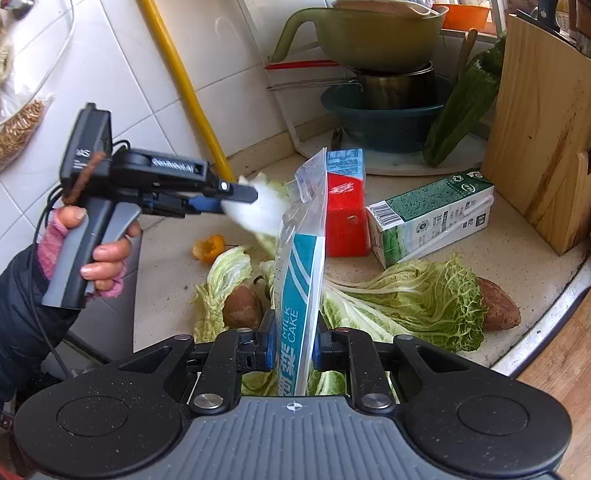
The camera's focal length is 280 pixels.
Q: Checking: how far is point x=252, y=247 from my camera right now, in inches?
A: I'd estimate 13.2 in.
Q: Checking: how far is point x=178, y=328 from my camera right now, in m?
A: I'd say 0.288 m.
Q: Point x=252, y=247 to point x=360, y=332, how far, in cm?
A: About 25.5 cm.
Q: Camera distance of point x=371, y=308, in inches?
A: The depth is 8.4 in.
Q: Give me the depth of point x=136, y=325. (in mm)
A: That's 309 mm.
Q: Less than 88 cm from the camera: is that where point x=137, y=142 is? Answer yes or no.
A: yes
